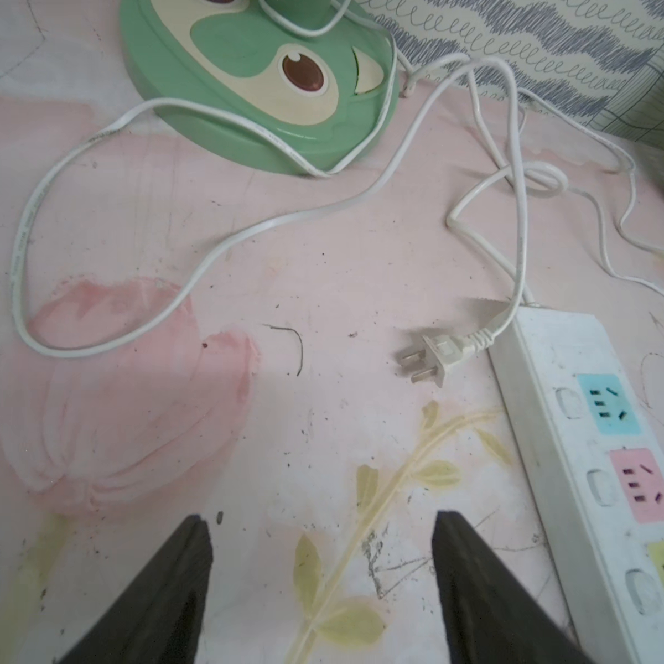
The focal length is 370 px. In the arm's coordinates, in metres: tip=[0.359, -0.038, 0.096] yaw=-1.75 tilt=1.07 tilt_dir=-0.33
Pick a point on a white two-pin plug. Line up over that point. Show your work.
White two-pin plug: pixel (431, 359)
Going straight down, the gripper lands at: (273, 555)
Gap right in the image ≈ 0.082 m
Gap up in the image ≈ 0.091 m
Image right, in the arm's axes = (cos(yaw), sin(yaw)) = (cos(-1.75), sin(-1.75)) = (-0.178, -0.984)
Image up, in the arm's axes = (-sin(yaw), cos(yaw)) = (0.984, -0.178)
Move = gap right × image right + gap up × image up = 0.082 × (-0.178, -0.984) + 0.091 × (0.984, -0.178) = (0.075, -0.097) m
New position = tip + move = (0.359, -0.038) + (0.075, -0.097) = (0.434, -0.135) m
Length of the move = √(0.075² + (-0.097)²) = 0.123 m
Lined up before moving (within 0.02 m)? 0.123 ≥ 0.02, so no
